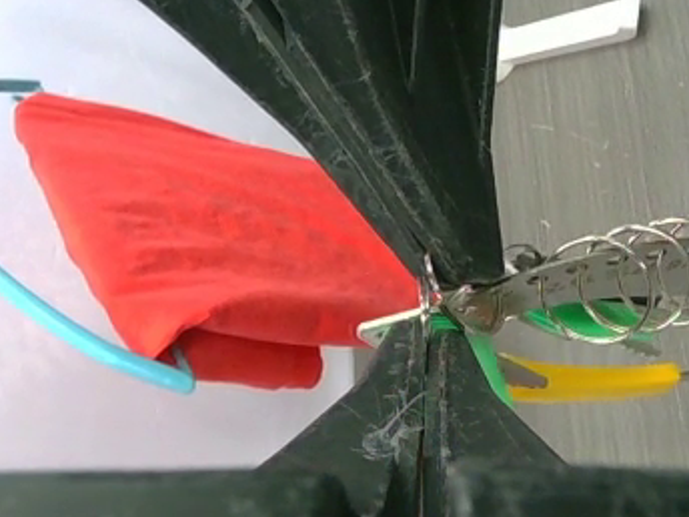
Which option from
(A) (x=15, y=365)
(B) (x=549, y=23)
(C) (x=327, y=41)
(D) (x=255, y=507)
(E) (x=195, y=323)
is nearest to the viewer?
(D) (x=255, y=507)

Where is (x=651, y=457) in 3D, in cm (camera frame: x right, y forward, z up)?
(22.8, 56.1, -14.8)

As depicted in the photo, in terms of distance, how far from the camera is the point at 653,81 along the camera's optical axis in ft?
1.997

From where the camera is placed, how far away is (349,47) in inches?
4.91

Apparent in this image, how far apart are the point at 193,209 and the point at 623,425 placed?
359mm

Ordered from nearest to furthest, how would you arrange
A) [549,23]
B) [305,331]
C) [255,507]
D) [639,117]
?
[255,507]
[305,331]
[639,117]
[549,23]

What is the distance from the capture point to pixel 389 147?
13.2cm

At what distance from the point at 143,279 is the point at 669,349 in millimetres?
373

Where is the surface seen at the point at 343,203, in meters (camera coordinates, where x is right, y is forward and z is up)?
(0.000, 0.647, 0.045)

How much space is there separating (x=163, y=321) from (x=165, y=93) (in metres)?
0.515

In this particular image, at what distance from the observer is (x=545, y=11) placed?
727 mm

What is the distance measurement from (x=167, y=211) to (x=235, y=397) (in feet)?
1.183

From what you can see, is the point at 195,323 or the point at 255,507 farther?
the point at 195,323

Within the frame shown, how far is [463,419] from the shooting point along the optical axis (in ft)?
0.306

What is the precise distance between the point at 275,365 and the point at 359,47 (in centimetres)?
39.6

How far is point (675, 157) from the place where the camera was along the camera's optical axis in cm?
58.2

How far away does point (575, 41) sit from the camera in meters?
0.663

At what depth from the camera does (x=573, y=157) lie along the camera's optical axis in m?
0.670

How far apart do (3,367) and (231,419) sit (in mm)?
226

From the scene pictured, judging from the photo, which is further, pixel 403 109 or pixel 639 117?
pixel 639 117

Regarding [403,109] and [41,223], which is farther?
[41,223]

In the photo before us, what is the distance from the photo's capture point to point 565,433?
0.631 metres

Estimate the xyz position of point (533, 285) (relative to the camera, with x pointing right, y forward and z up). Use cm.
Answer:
(3.5, 14.4, -0.5)
